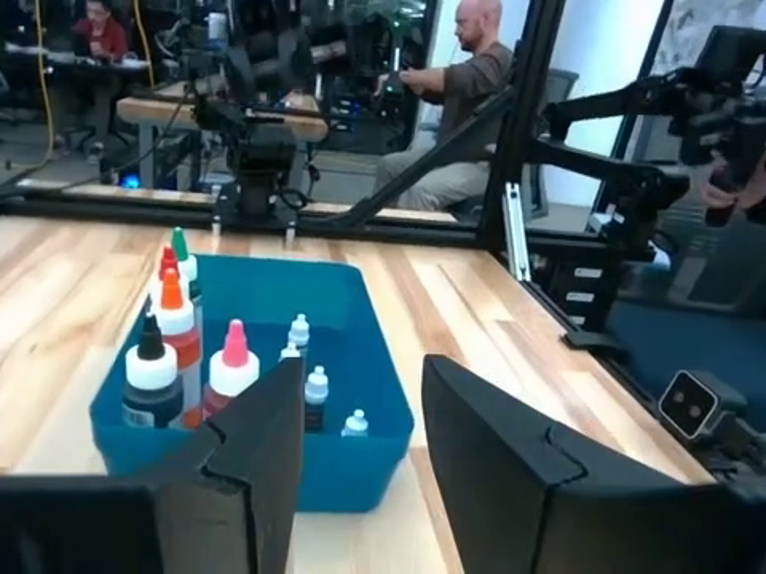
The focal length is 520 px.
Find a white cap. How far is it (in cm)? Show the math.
Location: (149, 373)
Endpoints: (127, 369), (176, 366)
Size in the image = √((176 − 127)² + (369 − 366)²) = 49 px
Physical size ≈ 2.6 cm
Distance from the camera = focal length × physical size / size in the image = 520 × 2.6 / 49 = 27.6 cm
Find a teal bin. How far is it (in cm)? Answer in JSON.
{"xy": [259, 289], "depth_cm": 52.1}
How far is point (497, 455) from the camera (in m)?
0.069
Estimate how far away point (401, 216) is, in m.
0.909
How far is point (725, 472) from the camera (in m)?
0.392
